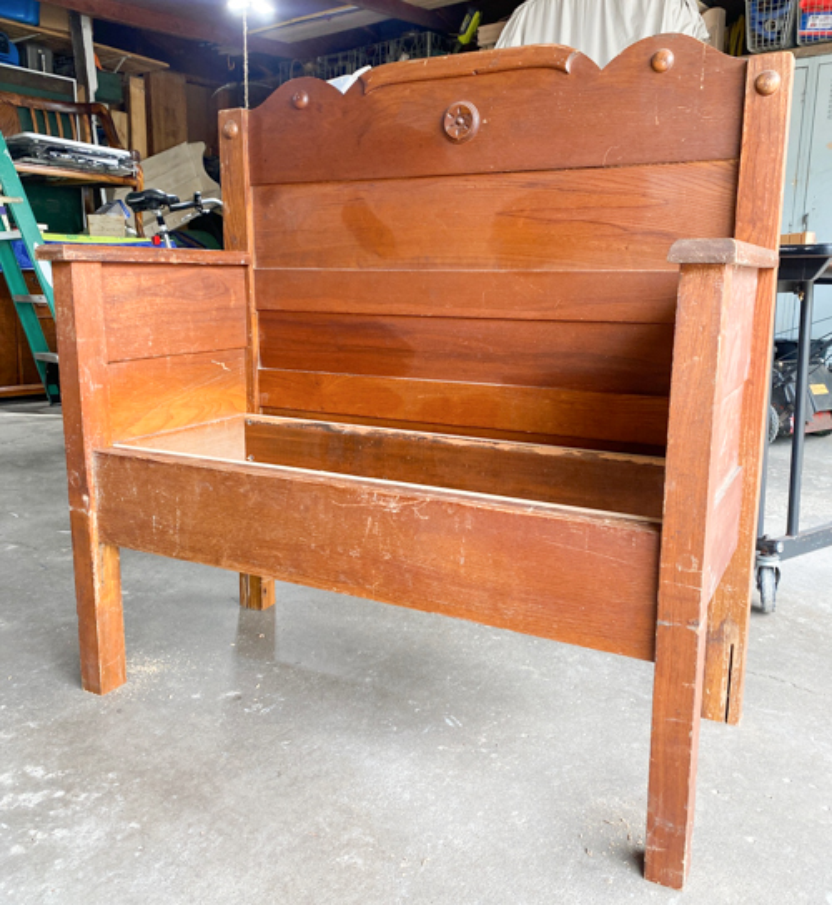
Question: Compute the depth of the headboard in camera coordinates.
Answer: about 8.5 ft

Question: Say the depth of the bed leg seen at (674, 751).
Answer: about 6.8 ft

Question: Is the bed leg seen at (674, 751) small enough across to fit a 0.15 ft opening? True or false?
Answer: false

